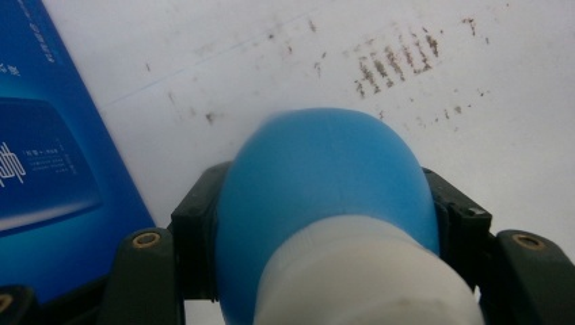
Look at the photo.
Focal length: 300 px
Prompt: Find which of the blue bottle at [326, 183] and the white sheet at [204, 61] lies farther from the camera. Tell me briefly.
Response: The white sheet, I'd say.

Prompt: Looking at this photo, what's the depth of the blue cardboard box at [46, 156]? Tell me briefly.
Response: The blue cardboard box at [46, 156] sits about 0.151 metres away.

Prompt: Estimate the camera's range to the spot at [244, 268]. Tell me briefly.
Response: Roughly 0.076 metres from the viewpoint.

